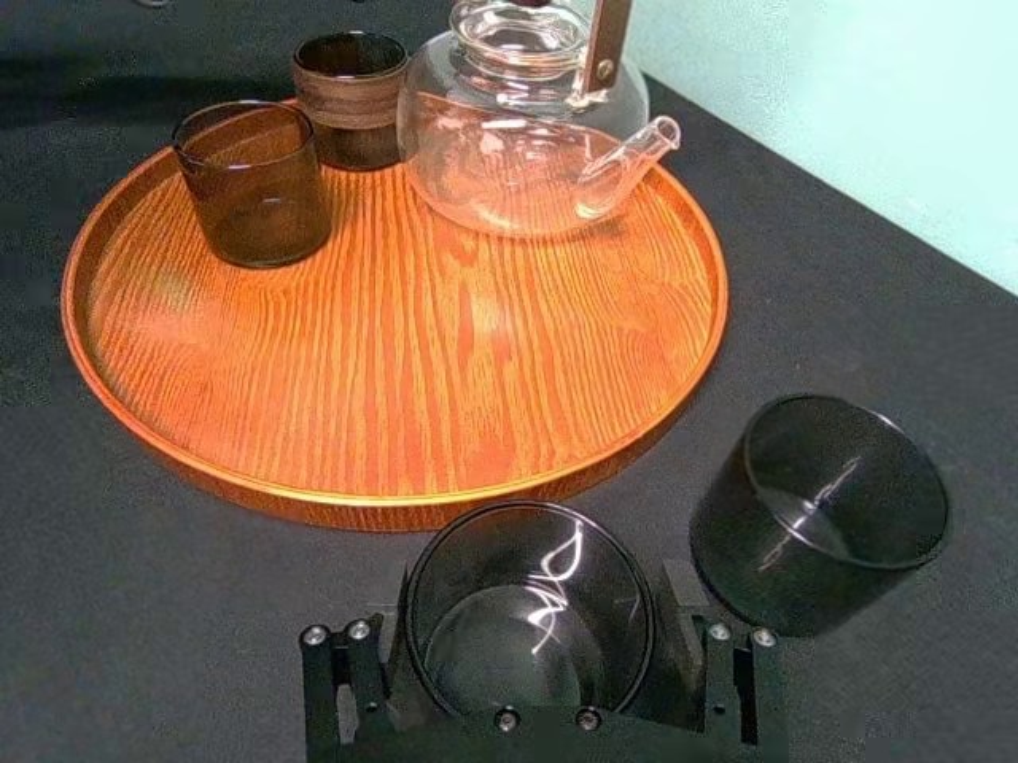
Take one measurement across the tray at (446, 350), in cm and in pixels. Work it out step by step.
Actual size ≈ 28.7 cm
Edges: (66, 328), (716, 349)
Apparent size = √((716 − 66)² + (349 − 328)²) = 650 px
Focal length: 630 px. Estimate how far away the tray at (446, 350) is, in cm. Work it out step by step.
Distance from the camera = focal length × actual size / apparent size = 630 × 28.7 / 650 = 27.8 cm
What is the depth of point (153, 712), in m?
0.189
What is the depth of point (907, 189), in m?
0.393
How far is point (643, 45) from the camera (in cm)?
53.0
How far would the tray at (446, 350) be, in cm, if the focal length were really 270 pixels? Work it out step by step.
Distance from the camera = focal length × actual size / apparent size = 270 × 28.7 / 650 = 11.9 cm
